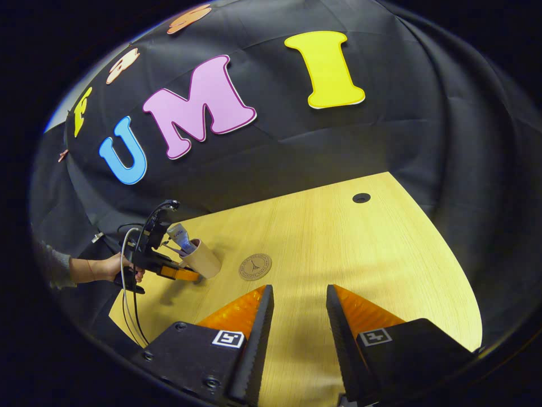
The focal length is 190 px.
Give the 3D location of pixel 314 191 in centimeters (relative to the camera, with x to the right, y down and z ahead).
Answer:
(15.6, -5.1, 64.6)

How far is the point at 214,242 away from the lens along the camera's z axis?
60.7cm

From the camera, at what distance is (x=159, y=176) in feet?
2.32

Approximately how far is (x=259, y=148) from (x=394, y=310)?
604 mm

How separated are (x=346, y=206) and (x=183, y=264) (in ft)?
1.61

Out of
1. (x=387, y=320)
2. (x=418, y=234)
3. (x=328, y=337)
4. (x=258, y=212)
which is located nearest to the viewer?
(x=387, y=320)

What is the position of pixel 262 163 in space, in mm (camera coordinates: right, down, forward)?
(-33, -159, 620)

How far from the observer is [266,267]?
403mm

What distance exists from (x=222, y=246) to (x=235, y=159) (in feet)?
1.11

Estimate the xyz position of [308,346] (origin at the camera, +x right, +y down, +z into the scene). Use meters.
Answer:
(0.048, 0.257, 0.197)

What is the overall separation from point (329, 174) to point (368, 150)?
0.17 m

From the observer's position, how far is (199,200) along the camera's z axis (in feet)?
2.62

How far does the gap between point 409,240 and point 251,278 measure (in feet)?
1.21

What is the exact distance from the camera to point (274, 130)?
1.736 feet

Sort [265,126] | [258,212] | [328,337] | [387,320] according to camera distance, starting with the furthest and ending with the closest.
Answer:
[258,212]
[265,126]
[328,337]
[387,320]

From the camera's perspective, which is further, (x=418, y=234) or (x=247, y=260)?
(x=247, y=260)

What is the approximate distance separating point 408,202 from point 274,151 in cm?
45.1

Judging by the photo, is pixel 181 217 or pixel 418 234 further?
pixel 181 217

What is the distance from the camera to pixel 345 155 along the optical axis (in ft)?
1.80

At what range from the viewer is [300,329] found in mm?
232

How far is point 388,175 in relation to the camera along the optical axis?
53.9cm

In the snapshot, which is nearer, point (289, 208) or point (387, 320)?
point (387, 320)

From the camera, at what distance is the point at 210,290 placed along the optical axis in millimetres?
394
